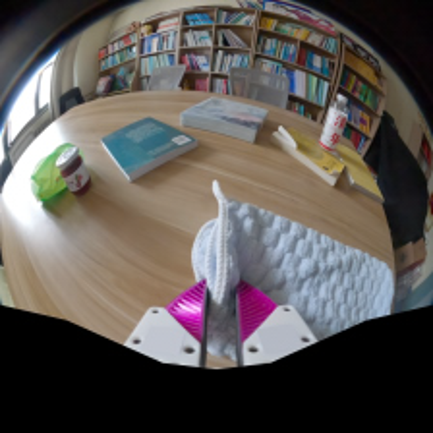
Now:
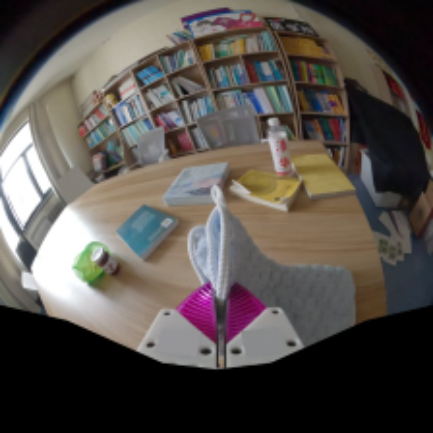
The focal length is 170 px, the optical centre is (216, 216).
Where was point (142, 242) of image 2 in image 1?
[136, 155]
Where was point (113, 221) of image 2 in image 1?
[101, 130]
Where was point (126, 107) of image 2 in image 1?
[158, 39]
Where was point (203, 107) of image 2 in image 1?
[237, 63]
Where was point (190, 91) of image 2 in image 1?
[231, 45]
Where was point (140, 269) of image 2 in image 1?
[121, 193]
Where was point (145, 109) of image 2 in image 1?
[176, 45]
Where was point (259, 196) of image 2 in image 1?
[307, 156]
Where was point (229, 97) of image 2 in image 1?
[267, 65]
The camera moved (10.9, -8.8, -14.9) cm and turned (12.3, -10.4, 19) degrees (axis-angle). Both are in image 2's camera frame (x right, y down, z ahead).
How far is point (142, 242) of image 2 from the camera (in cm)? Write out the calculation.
Same point in image 1: (136, 155)
Lens distortion: too large to triangulate
Depth ≈ 49.7 cm
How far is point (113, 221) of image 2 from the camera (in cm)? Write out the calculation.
Same point in image 1: (101, 130)
Lens distortion: too large to triangulate
Depth ≈ 69.7 cm
